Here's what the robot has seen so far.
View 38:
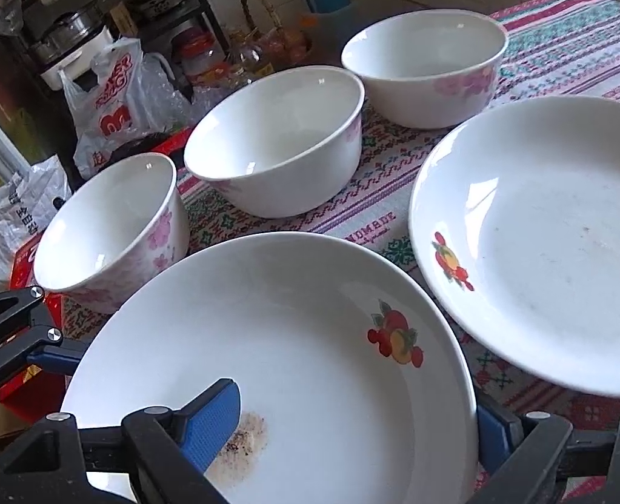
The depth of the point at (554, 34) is 12.4in.
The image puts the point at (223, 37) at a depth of 50.2in.
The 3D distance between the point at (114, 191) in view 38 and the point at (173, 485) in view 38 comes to 10.5in.
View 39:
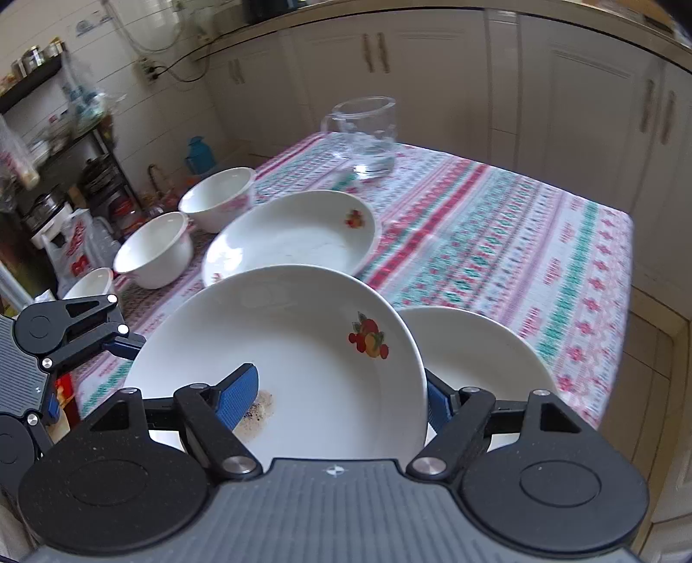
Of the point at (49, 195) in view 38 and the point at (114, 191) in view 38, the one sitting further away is the point at (49, 195) in view 38.
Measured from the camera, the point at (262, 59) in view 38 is 48.0in away.
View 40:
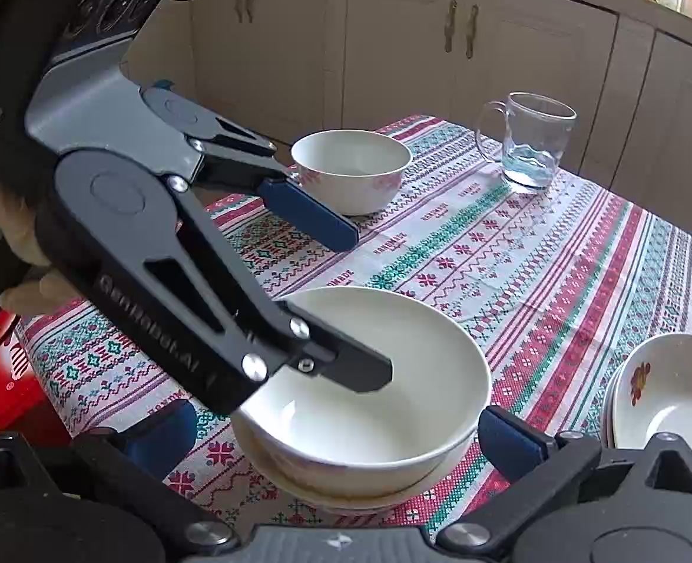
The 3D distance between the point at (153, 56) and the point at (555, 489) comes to 73.7in.
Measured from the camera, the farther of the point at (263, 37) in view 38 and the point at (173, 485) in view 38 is the point at (263, 37) in view 38.
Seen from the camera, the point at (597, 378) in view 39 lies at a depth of 7.0in.
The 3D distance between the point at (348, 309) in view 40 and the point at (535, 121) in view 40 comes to 12.8in.
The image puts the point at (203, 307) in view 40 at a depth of 4.1in.
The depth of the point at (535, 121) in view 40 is 15.5in.
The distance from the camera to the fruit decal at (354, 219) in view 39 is 12.9in.
